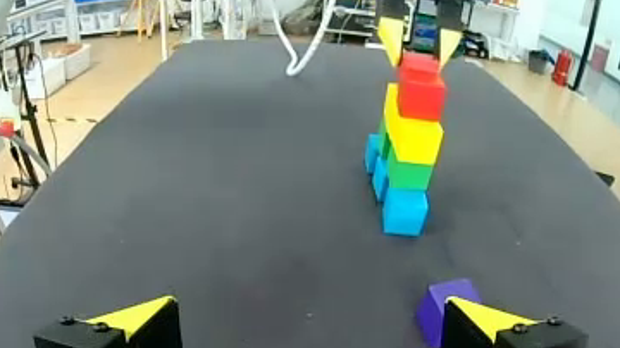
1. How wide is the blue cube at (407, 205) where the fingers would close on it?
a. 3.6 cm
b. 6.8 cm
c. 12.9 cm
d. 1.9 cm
a. 3.6 cm
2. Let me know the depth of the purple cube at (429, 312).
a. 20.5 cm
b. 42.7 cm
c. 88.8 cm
a. 20.5 cm
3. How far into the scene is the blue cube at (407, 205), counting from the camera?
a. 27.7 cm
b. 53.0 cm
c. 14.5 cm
a. 27.7 cm
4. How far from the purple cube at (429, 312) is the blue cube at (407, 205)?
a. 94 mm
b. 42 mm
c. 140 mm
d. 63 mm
a. 94 mm
